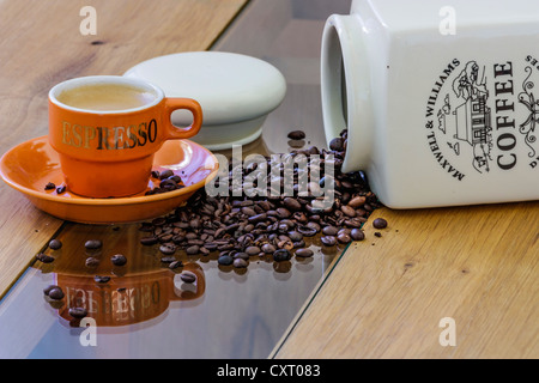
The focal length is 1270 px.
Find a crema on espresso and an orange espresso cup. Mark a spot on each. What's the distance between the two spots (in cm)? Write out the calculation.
Crema on espresso: at (106, 97), depth: about 74.3 cm
Orange espresso cup: at (113, 132), depth: about 70.7 cm
Difference across the image: about 2.4 cm
Depth difference = 74.3 - 70.7 = 3.6 cm
Straight-line distance = sqrt(difference across the image^2 + depth difference^2) = sqrt(2.4^2 + 3.6^2) = 4.3 cm
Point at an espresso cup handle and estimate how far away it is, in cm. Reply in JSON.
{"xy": [177, 131], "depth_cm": 74.8}
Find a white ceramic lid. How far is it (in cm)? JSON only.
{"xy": [218, 91], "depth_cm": 81.7}
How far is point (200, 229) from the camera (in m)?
0.725
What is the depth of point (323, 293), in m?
0.665
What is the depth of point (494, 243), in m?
0.714
